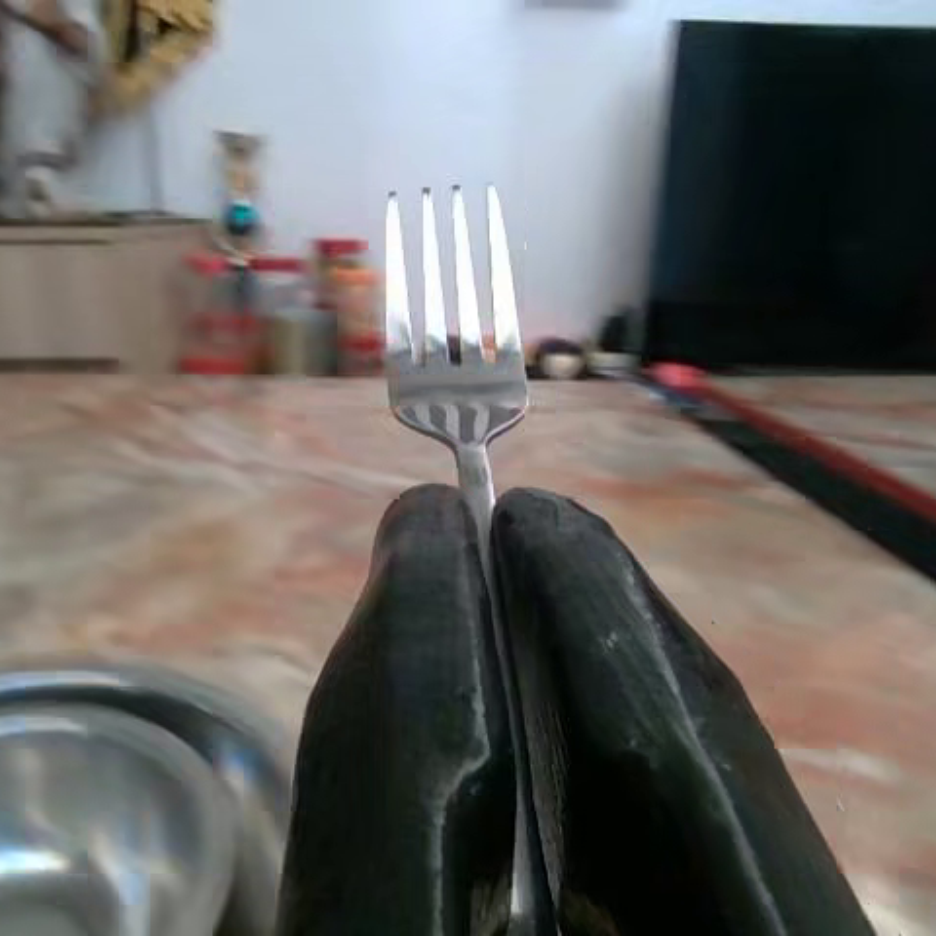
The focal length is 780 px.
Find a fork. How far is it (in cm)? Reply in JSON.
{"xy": [463, 404], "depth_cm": 12.9}
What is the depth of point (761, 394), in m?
0.891
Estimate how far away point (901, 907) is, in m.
0.222
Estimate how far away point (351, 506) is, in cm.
51.9
